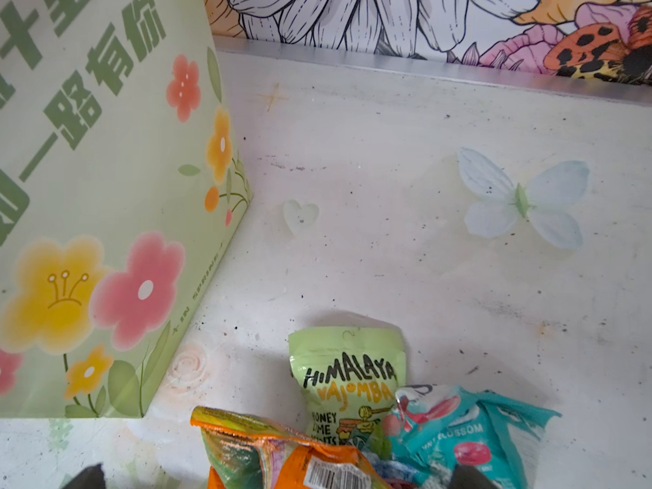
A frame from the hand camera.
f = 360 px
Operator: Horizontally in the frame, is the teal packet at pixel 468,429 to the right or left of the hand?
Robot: right
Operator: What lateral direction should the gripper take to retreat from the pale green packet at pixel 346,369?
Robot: left
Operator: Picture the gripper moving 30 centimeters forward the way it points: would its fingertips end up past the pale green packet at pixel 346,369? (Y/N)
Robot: Y
